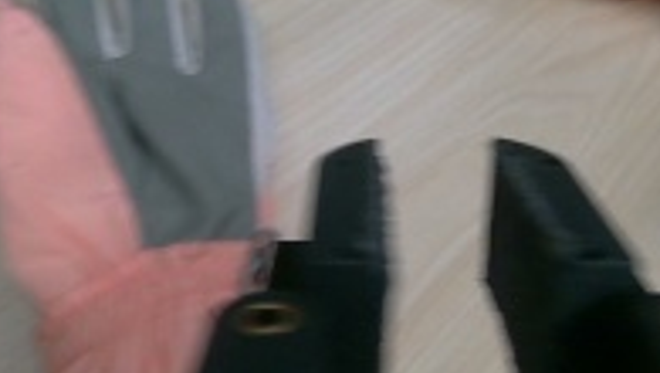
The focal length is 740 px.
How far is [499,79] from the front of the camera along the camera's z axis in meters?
0.335

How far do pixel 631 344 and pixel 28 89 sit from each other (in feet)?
0.749

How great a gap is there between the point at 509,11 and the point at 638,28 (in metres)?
0.069

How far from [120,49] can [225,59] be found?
4.3 centimetres

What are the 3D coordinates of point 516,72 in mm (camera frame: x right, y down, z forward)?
(87, -53, 338)

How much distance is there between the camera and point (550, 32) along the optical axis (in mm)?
352

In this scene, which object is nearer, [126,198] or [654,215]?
[126,198]

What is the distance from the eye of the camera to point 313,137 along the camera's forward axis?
30.7 centimetres

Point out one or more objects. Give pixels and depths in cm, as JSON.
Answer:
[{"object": "grey palm", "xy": [120, 157], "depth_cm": 26.3}]

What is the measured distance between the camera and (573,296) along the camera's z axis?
76mm

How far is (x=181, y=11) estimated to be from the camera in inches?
11.90

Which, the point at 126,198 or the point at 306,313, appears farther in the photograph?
the point at 126,198

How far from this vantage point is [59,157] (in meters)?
0.249

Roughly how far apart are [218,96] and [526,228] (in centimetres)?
20.6

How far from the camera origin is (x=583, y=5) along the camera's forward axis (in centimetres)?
36.4

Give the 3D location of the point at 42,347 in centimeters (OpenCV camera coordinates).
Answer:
(-9.2, 5.1, 24.4)

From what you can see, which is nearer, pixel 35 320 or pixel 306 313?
pixel 306 313

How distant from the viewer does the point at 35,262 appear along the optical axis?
0.239 meters
